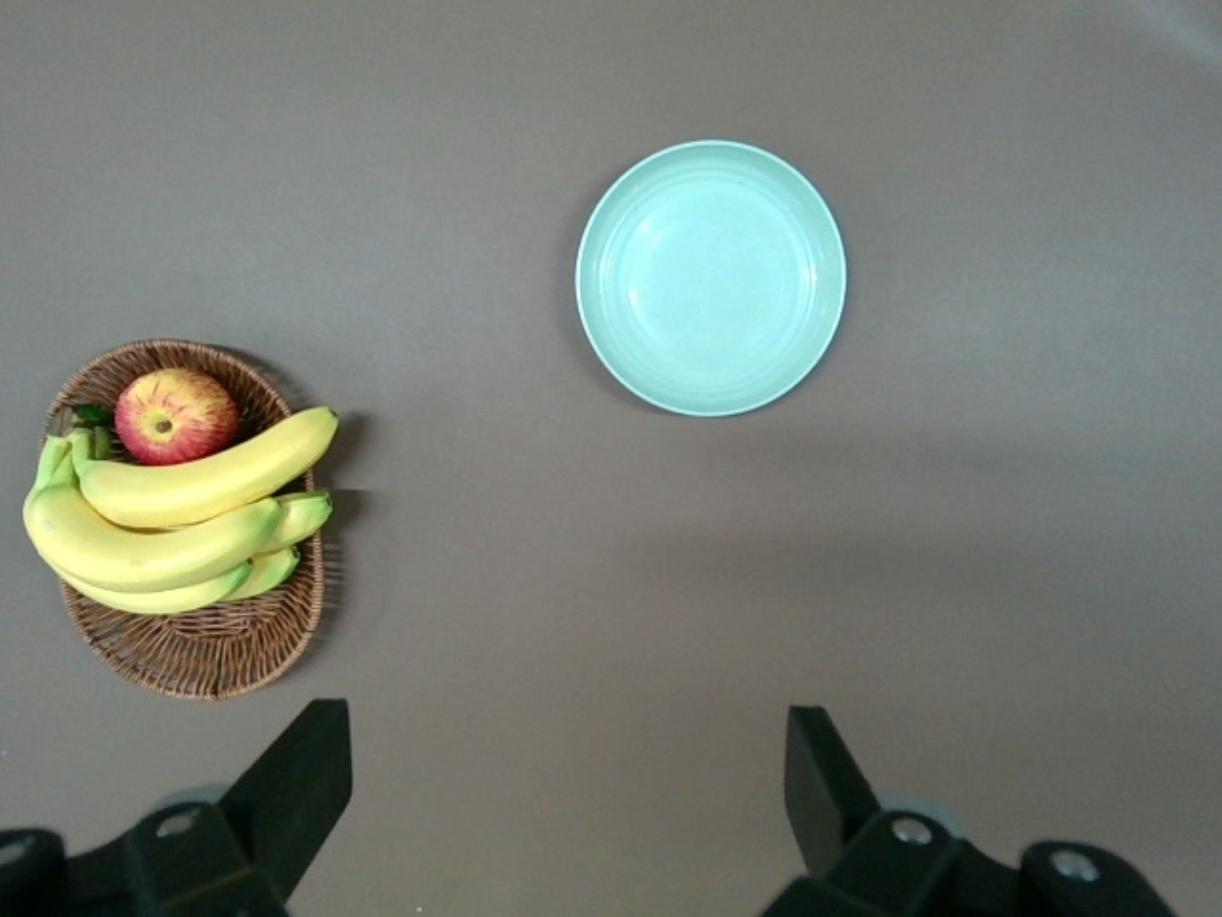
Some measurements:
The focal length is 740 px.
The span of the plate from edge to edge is 0.200 m.
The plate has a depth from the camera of 0.561 m.
